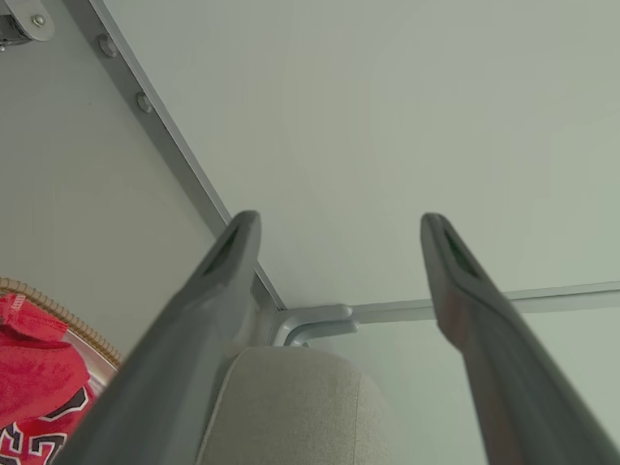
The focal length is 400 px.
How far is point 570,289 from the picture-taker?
0.771 metres

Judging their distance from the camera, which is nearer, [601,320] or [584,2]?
[584,2]

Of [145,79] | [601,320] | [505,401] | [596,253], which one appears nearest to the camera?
[505,401]

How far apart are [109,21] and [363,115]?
399 millimetres

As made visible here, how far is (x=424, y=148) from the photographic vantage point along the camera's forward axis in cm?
61.3

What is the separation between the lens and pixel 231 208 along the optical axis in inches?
30.55

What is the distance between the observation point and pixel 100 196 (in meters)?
0.603

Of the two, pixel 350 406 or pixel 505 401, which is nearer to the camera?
pixel 505 401

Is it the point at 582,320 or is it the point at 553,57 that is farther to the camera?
the point at 582,320

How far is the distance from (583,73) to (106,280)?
0.729 meters

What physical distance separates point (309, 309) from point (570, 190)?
60.0 centimetres

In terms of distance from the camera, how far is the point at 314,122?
2.015 ft

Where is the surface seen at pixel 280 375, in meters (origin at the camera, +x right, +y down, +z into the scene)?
(-0.044, 0.221, 0.631)

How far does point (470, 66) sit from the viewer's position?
0.508 metres

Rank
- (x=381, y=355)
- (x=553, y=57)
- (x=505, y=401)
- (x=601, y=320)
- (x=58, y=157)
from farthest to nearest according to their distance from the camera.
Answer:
(x=381, y=355)
(x=601, y=320)
(x=58, y=157)
(x=553, y=57)
(x=505, y=401)

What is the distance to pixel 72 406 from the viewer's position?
1.138ft

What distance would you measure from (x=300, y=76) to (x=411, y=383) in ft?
2.997

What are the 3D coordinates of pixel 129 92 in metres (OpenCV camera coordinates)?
(-0.313, -0.245, 0.680)

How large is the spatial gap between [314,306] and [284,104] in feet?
1.691

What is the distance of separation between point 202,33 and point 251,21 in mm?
77

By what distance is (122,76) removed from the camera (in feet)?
2.197

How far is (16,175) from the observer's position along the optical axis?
0.492 metres

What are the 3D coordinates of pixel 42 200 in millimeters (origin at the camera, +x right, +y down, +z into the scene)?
(-348, -43, 521)
